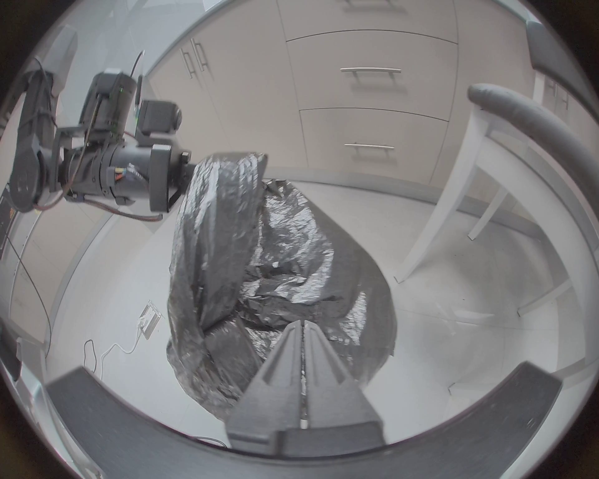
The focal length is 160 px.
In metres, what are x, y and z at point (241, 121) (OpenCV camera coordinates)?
(-0.232, -0.472, 0.534)

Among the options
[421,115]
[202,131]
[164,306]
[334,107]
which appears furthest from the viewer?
[202,131]

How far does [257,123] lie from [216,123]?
0.743 ft

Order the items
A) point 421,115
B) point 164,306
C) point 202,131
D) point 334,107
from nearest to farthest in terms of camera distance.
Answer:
point 421,115
point 334,107
point 164,306
point 202,131

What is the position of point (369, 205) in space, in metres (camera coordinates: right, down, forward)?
(0.270, -0.135, 0.591)

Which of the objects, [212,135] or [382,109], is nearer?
[382,109]

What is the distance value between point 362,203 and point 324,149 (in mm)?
250

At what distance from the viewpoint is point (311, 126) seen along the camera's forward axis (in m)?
0.47

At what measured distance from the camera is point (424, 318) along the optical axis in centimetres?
32.6

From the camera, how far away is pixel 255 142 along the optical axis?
0.60 metres

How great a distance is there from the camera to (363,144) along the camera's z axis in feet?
1.49

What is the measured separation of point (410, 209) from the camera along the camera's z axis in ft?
1.78

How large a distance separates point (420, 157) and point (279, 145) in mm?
501

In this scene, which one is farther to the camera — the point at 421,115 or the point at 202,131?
the point at 202,131

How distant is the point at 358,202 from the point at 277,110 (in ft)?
1.48

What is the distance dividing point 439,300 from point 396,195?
1.438ft

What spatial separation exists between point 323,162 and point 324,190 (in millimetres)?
139

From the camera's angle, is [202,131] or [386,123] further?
[202,131]

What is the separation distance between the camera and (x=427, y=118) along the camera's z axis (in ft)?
1.00

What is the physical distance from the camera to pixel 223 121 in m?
0.56

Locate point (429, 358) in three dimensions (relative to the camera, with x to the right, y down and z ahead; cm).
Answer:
(31.1, 28.3, 26.6)

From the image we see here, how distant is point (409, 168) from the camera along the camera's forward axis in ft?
1.45

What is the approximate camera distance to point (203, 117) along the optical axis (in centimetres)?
55.7
